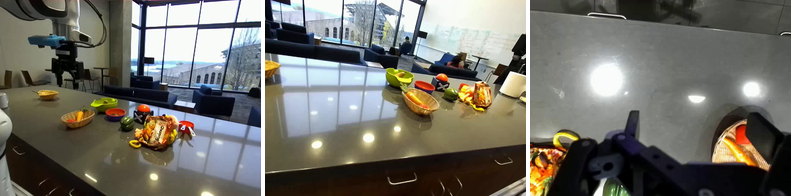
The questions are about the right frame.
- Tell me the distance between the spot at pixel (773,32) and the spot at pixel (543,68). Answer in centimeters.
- 139 centimetres
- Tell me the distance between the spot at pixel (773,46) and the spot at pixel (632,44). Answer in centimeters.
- 32 centimetres
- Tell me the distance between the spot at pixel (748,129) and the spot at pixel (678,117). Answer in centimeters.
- 33 centimetres
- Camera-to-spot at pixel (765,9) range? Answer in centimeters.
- 128 centimetres
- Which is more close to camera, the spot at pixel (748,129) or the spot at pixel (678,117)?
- The spot at pixel (748,129)
